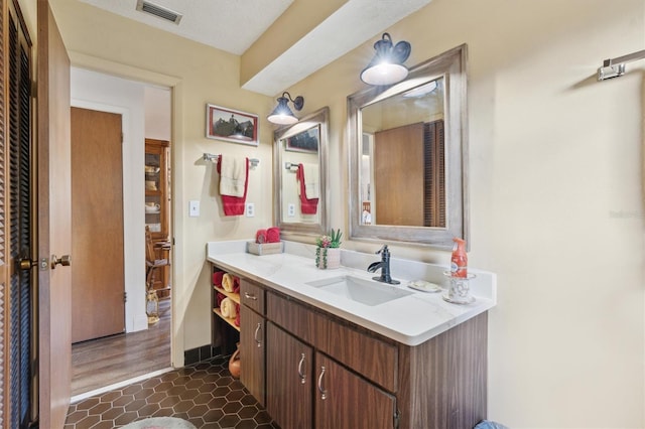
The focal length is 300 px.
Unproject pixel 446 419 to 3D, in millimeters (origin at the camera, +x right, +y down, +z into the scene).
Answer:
(443, 729, 1062)

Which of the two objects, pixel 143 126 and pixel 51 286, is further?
pixel 143 126

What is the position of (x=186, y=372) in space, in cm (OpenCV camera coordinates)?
(-98, 114, 216)

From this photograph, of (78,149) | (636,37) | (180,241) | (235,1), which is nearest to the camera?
(636,37)

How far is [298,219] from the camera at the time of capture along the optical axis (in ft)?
7.72

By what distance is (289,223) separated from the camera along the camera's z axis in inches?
96.0

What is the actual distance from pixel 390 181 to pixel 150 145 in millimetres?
3905

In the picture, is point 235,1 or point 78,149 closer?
point 235,1

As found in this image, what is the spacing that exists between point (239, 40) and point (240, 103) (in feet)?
1.48

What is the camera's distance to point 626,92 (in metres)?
0.95

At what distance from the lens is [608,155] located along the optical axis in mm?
981

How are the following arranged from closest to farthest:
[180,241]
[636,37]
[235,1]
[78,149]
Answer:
[636,37] < [235,1] < [180,241] < [78,149]

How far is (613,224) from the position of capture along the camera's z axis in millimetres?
978

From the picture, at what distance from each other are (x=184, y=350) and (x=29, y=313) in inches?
39.9

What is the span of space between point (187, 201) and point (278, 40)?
129 centimetres

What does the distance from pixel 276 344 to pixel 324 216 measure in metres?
0.92

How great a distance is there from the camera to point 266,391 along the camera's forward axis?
1.57 metres

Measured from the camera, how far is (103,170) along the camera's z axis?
2682 millimetres

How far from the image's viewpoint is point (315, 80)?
2.16 metres

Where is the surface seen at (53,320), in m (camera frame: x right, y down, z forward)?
(-1.19, 0.47, 1.32)

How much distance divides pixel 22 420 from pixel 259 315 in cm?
113

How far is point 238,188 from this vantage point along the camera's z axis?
2361 millimetres

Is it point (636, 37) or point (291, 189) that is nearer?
point (636, 37)
